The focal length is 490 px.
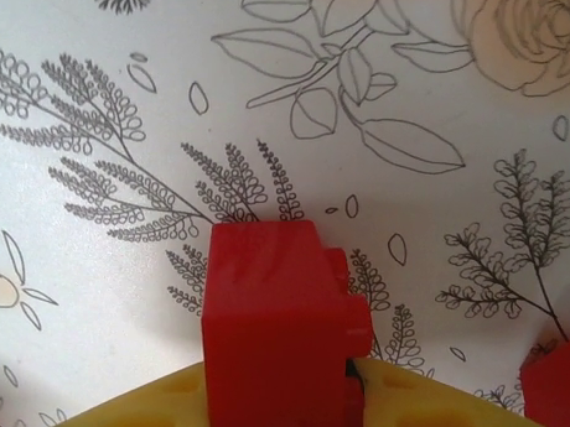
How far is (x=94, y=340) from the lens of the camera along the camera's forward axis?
0.336 ft

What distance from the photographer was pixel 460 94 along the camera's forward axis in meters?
0.085

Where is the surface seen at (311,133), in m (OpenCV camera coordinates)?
(0.005, -0.015, 0.087)

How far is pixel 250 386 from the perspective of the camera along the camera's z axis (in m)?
0.067

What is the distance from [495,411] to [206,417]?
0.137ft

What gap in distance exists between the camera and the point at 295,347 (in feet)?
0.215

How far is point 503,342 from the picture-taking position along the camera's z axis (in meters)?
0.104

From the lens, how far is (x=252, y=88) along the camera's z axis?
8.4 centimetres

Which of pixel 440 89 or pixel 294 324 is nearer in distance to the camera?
pixel 294 324

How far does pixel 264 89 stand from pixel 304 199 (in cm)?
2.2

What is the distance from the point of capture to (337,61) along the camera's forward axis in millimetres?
83

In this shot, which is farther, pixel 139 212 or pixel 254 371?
pixel 139 212

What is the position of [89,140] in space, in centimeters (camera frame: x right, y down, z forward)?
(-3.5, -1.3, 8.7)

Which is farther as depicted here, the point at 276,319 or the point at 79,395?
the point at 79,395

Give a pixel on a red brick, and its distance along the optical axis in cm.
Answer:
(276,326), 6.4 cm

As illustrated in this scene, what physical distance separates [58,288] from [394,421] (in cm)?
6.9

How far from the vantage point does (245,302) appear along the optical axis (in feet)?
0.217

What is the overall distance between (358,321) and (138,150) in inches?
1.96
